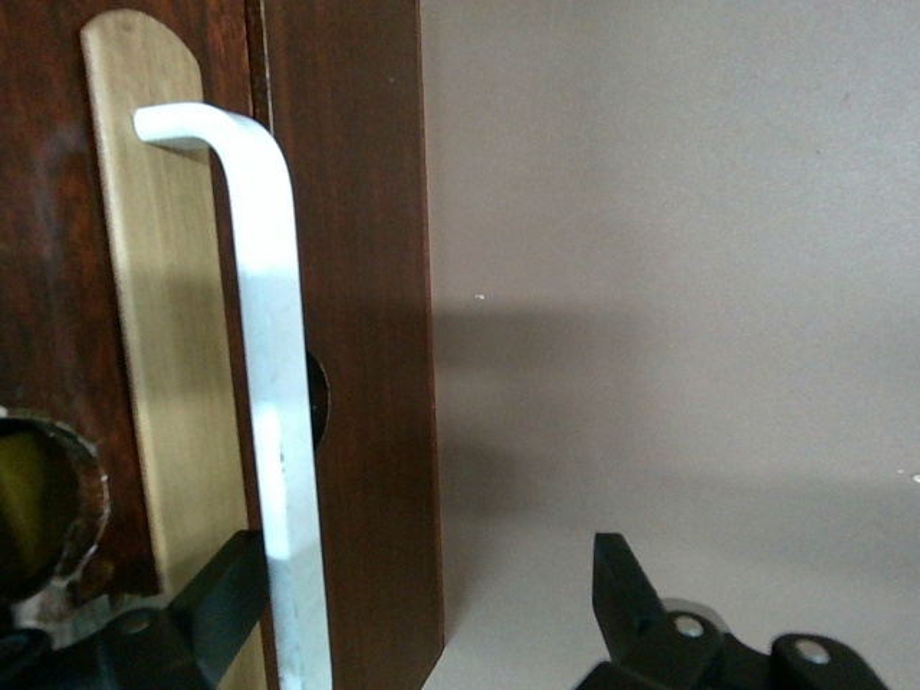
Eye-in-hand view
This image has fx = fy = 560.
Getting the TCP in line with the handle at 250,157 takes 3.5 centimeters left and 10.7 centimeters up.
